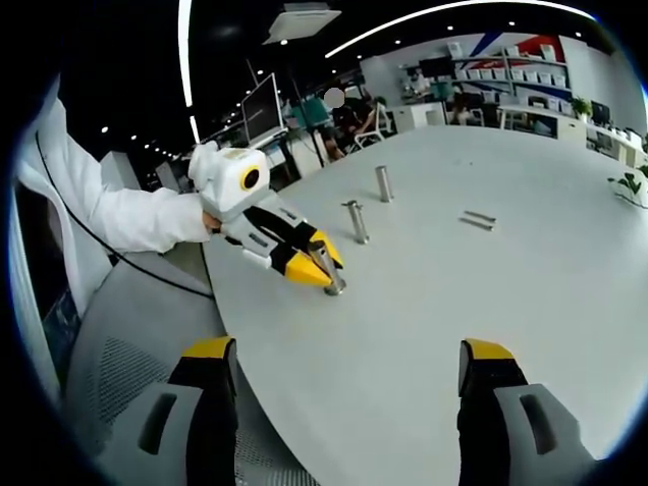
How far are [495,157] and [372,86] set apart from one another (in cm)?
468.2

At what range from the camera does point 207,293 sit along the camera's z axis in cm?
33.5

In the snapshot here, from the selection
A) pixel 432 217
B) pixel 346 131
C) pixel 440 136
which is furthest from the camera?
pixel 346 131

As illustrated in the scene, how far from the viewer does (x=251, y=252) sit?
21.1cm

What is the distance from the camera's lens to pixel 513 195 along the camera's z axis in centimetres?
25.9

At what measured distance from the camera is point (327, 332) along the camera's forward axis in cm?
20.0

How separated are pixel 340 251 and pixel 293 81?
2.018m

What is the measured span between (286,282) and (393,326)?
0.157m

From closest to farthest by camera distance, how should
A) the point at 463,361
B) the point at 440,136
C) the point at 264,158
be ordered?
the point at 463,361
the point at 264,158
the point at 440,136

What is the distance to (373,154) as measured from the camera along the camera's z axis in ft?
2.281

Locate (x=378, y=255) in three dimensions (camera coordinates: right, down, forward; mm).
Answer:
(69, 15, 268)

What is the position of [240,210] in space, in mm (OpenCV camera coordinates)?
(-91, -36, 223)

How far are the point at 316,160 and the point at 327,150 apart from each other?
223mm

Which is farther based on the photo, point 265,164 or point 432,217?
point 432,217

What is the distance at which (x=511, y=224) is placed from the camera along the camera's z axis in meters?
0.212

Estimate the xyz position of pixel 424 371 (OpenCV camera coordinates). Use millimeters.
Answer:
(77, 100, 134)

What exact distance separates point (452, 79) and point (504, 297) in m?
4.925

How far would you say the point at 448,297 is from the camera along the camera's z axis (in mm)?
180

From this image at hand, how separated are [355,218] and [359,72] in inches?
206.54

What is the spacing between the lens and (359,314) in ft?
0.674

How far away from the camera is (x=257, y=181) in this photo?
0.708 ft

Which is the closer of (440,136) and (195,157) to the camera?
(195,157)

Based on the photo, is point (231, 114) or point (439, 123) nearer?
point (439, 123)
